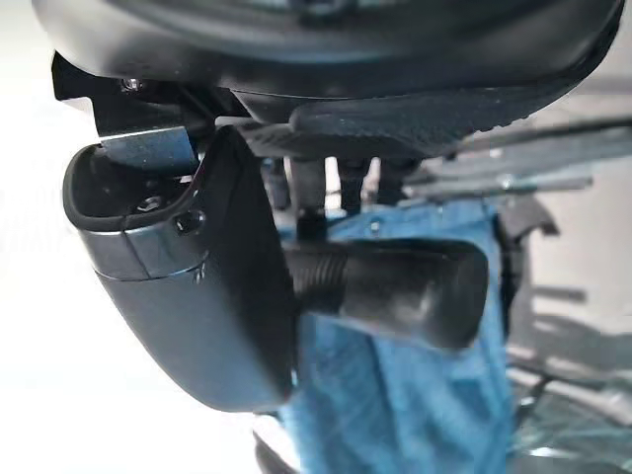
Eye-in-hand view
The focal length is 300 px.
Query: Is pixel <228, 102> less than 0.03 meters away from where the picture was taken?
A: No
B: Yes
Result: A
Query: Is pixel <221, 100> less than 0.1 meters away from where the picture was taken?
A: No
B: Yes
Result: B
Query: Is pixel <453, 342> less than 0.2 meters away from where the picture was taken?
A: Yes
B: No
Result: A
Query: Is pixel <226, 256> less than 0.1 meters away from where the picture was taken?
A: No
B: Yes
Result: B
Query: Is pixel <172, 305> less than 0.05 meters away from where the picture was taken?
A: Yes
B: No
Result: B
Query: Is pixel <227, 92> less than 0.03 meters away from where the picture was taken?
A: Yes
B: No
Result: B
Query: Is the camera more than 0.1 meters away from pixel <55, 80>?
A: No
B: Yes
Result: A
